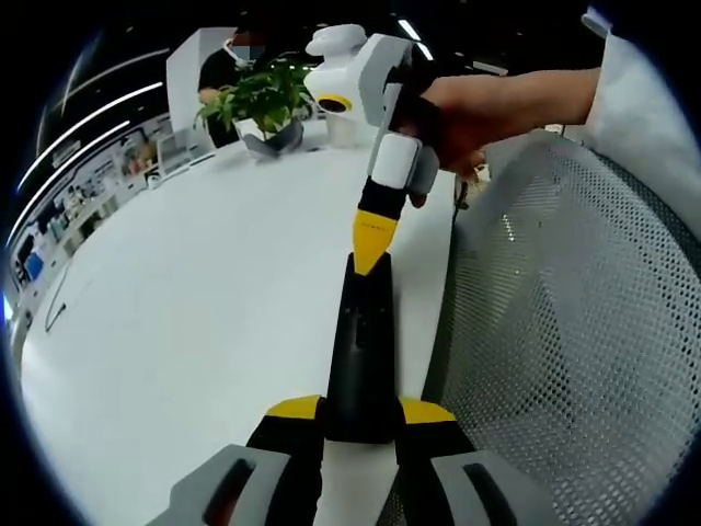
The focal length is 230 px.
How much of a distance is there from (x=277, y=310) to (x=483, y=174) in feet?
3.67

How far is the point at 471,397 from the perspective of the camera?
12.1 centimetres

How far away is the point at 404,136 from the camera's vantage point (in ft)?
0.34

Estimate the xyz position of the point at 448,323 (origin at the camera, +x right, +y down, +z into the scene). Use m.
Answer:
(0.070, 0.034, 0.176)

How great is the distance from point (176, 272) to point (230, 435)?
202mm

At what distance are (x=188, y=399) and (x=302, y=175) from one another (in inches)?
15.41

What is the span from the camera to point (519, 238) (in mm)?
147

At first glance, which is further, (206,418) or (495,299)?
(495,299)

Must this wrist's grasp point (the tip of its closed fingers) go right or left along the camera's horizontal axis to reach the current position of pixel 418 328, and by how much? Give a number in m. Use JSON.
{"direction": "right", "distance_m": 0.043}

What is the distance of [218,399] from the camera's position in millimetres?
117

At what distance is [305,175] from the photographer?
38.8cm

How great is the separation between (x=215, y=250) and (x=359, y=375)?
224mm

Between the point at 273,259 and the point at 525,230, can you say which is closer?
the point at 525,230

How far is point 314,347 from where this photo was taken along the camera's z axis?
149mm

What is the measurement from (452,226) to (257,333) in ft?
0.78

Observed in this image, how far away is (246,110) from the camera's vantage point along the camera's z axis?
43.6 cm

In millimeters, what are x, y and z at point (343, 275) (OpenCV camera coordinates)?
(-16, -5, 199)

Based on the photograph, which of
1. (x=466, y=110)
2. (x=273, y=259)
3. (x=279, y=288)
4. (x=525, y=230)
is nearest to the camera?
(x=466, y=110)

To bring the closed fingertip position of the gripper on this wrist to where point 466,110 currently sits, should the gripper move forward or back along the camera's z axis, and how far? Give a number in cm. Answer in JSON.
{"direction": "back", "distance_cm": 2.1}

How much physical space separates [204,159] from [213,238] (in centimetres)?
77.0

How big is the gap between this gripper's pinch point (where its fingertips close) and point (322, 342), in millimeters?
39

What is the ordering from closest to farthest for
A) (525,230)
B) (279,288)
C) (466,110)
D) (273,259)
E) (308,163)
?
(466,110) → (525,230) → (279,288) → (273,259) → (308,163)

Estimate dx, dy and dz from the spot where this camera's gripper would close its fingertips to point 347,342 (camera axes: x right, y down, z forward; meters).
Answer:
(-0.006, -0.014, 0.011)

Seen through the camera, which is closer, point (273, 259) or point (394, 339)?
point (394, 339)

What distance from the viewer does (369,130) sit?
30.35 inches

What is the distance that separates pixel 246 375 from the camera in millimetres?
132

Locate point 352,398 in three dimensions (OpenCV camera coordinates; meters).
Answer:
(-0.005, 0.062, 0.112)
